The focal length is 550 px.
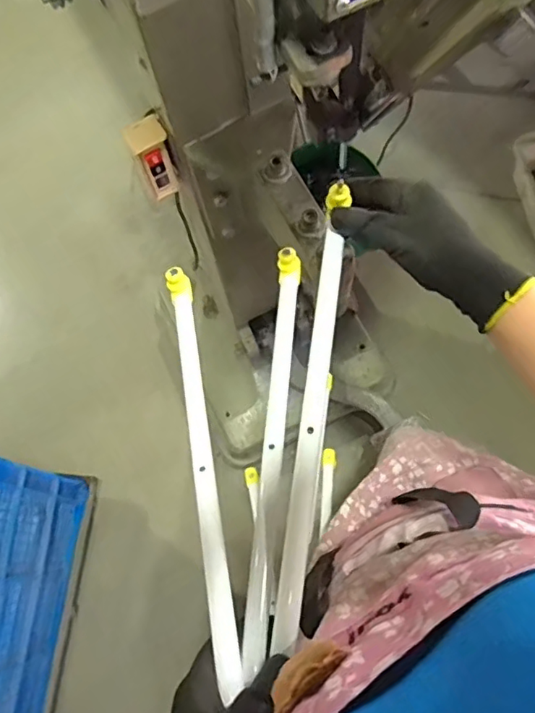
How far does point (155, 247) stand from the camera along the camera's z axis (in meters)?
1.740

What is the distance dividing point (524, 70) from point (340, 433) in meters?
1.362

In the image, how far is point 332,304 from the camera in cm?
44.7

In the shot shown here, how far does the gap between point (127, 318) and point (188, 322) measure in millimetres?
1185

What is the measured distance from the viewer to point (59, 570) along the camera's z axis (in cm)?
124.1

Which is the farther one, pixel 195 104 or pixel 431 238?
pixel 195 104

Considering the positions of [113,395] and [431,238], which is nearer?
[431,238]

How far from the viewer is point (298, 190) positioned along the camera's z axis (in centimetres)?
60.3

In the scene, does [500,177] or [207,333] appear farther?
[500,177]

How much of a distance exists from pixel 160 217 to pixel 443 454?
127.1 cm

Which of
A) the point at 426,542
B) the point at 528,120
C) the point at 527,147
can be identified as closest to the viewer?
the point at 426,542

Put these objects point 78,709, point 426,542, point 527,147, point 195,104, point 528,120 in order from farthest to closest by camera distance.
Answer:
point 528,120, point 527,147, point 78,709, point 195,104, point 426,542

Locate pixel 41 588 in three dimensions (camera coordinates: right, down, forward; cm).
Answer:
(-47.3, 48.7, 116.1)

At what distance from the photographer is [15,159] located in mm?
1953

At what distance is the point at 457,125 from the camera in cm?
185.5

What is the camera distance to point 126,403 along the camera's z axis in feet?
4.978

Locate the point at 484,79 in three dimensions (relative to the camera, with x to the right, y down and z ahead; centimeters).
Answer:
(74.8, -95.8, 191.8)

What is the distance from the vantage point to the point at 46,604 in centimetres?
120.0

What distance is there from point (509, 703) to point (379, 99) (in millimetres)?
328

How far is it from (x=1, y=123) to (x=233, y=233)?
5.050ft

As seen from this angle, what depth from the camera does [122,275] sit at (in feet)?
5.707

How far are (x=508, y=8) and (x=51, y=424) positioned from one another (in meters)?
1.436

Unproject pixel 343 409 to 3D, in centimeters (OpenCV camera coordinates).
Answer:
(18.2, 12.8, 134.3)
